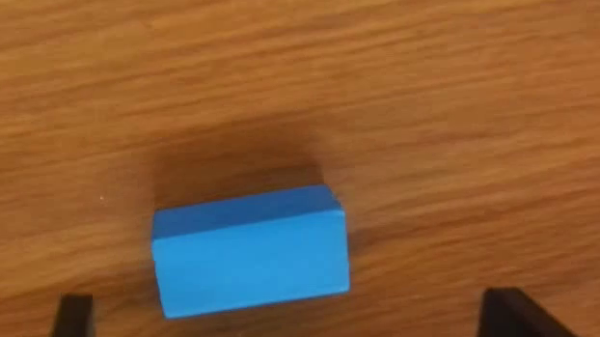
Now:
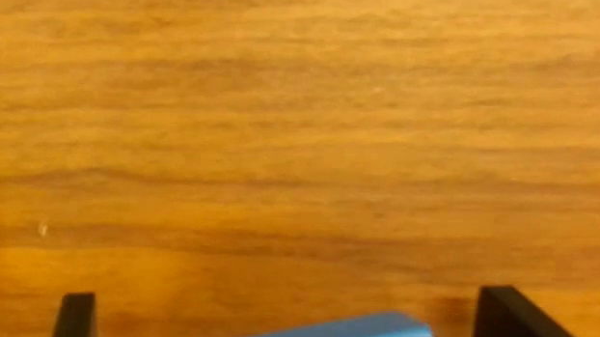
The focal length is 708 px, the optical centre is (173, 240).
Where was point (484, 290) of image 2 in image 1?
on the gripper
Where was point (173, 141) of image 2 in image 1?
out of view
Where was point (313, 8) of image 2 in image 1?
out of view
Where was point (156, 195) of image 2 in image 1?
out of view
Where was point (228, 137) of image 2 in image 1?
out of view
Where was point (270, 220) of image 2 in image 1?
out of view
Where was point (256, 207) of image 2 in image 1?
out of view
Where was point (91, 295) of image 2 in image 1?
on the gripper
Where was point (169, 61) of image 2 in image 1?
out of view
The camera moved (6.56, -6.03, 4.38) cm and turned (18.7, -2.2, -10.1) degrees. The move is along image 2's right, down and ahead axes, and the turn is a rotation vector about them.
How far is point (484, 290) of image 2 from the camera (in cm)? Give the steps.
In image 1: it moves with the camera, so can't triangulate
Depth by eye ~ 15.8 cm
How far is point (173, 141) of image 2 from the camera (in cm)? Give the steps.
In image 1: out of view, so can't triangulate
Depth by eye ~ 18.0 cm
